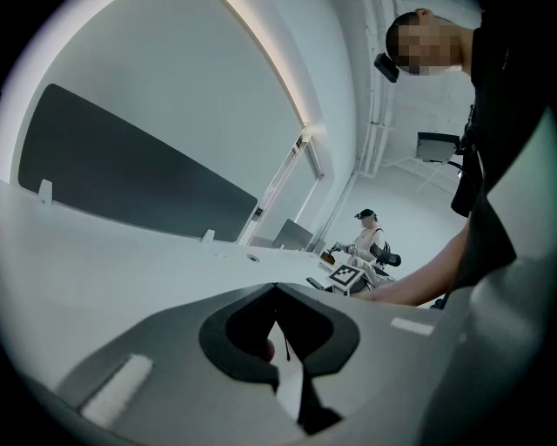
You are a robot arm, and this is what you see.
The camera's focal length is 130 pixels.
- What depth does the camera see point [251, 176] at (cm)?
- 75.9 cm.
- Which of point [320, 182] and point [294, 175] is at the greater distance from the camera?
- Point [320, 182] is deeper.
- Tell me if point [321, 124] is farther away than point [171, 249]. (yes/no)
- Yes.
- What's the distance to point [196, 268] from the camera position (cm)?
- Estimated at 30.9 cm.
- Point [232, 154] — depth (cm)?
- It's 59.1 cm away.
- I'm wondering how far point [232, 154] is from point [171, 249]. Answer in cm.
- They're about 50.2 cm apart.
